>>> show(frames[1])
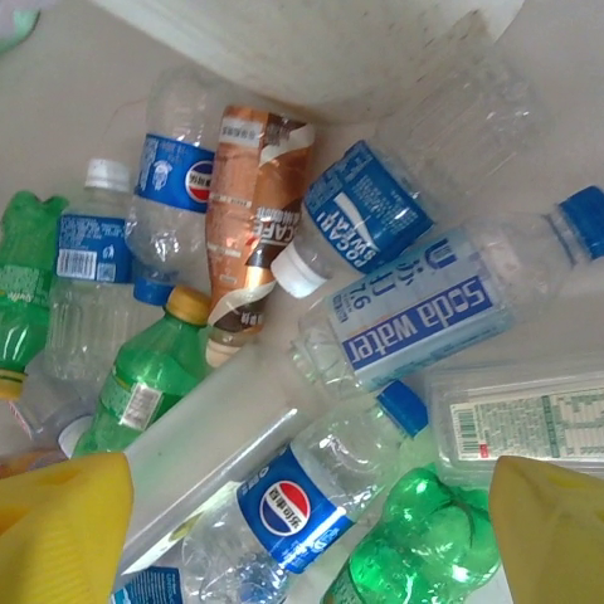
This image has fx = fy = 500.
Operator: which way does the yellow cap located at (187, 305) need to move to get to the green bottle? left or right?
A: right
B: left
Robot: B
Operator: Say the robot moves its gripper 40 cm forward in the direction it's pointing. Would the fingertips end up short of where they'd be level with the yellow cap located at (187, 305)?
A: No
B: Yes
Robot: A
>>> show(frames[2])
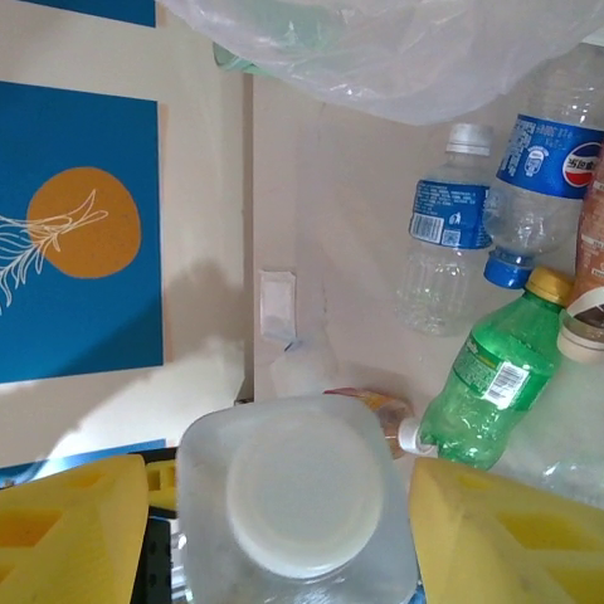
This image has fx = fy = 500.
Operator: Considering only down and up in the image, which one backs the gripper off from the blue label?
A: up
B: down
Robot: B
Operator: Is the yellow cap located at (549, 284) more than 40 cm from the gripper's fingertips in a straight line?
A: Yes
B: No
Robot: B
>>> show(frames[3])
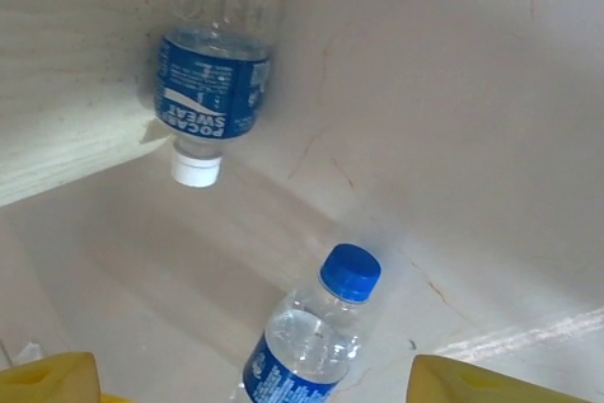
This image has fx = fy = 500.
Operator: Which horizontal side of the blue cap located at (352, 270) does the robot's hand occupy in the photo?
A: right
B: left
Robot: B
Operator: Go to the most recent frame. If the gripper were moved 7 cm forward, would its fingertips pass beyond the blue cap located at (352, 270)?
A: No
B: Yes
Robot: A
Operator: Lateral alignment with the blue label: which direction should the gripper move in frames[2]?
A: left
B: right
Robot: B
